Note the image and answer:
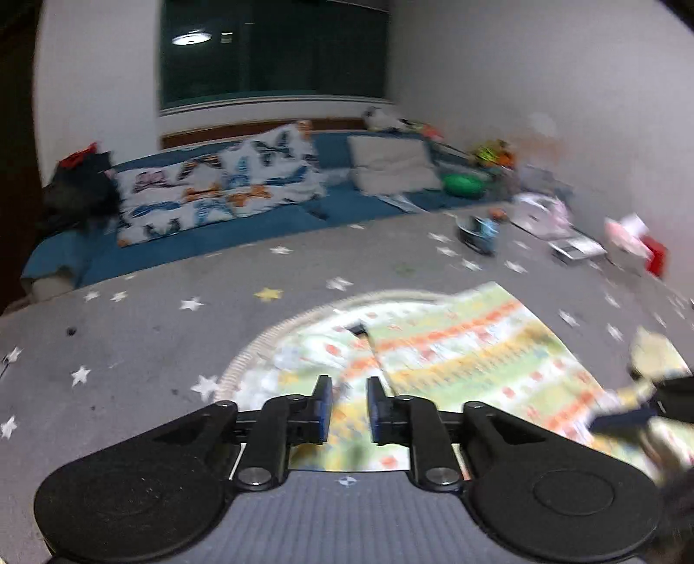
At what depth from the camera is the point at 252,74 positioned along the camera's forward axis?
80.46 inches

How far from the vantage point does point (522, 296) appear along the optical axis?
1.104ft

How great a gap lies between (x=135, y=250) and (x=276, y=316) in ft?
4.203

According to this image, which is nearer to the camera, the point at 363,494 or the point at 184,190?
the point at 363,494

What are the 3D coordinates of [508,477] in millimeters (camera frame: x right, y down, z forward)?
(33, 36, 55)

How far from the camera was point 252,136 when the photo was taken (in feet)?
5.159

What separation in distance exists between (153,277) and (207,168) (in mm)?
1416

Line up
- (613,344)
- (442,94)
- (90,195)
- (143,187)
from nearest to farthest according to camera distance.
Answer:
(613,344)
(90,195)
(143,187)
(442,94)

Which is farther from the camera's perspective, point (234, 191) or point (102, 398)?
point (234, 191)

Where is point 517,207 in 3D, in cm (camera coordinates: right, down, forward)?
(33.3, -19.6, 55.7)

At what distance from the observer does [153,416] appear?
0.189 metres

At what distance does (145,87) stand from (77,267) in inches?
45.60

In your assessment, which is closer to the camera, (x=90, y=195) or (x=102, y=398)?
(x=102, y=398)

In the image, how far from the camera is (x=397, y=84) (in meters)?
2.510

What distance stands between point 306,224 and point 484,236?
3.695 ft

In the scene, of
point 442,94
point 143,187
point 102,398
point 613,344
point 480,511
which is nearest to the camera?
point 480,511

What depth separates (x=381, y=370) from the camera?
0.240 metres

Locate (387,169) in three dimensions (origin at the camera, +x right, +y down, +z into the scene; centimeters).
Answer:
(24.7, -89.2, 196.6)

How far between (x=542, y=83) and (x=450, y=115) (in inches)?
34.53

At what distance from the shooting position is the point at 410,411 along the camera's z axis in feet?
0.315

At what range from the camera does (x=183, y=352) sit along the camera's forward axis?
246mm

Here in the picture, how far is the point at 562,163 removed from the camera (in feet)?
5.034

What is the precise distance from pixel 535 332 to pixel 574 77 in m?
2.043
